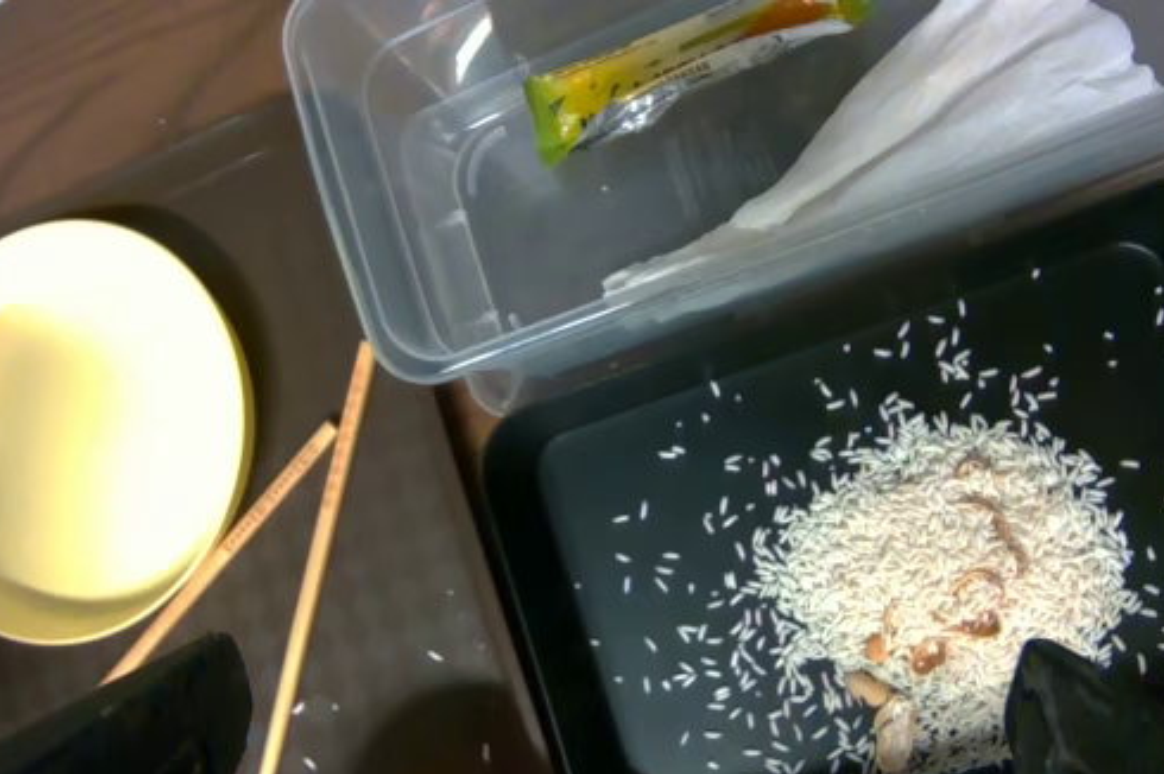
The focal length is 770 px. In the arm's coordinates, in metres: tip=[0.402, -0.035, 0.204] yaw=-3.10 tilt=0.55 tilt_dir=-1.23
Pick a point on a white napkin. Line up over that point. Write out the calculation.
White napkin: at (1008, 67)
Spot straight below the gripper: (715, 564)
Gap right in the picture ≈ 0.108 m
Gap up in the picture ≈ 0.182 m
Picture right, in the arm's axes = (cos(yaw), sin(yaw)) = (cos(-3.10), sin(-3.10)) = (-0.999, -0.042)
Picture up, in the arm's axes = (-sin(yaw), cos(yaw)) = (0.042, -0.999)
Move = gap right · picture right + gap up · picture up = 0.108 · (-0.999, -0.042) + 0.182 · (0.042, -0.999) = (-0.100, -0.186) m
Goal = tip + move = (0.402, -0.035) + (-0.100, -0.186) = (0.302, -0.221) m
Length of the move = √((-0.100)² + (-0.186)²) = 0.211 m
Lined up already (within 0.02 m)? 0.211 ≥ 0.02, so no
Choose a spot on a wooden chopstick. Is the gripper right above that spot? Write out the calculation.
Wooden chopstick: at (357, 390)
Spot straight below the gripper: (715, 564)
Gap right in the picture ≈ -0.153 m
Gap up in the picture ≈ 0.070 m
Picture right, in the arm's axes = (cos(yaw), sin(yaw)) = (cos(-3.10), sin(-3.10)) = (-0.999, -0.042)
Picture up, in the arm's axes = (-sin(yaw), cos(yaw)) = (0.042, -0.999)
Move = gap right · picture right + gap up · picture up = -0.153 · (-0.999, -0.042) + 0.070 · (0.042, -0.999) = (0.156, -0.064) m
Goal = tip + move = (0.402, -0.035) + (0.156, -0.064) = (0.558, -0.099) m
Length of the move = √(0.156² + (-0.064)²) = 0.169 m
Lined up (within 0.02 m)? 0.169 ≥ 0.02, so no
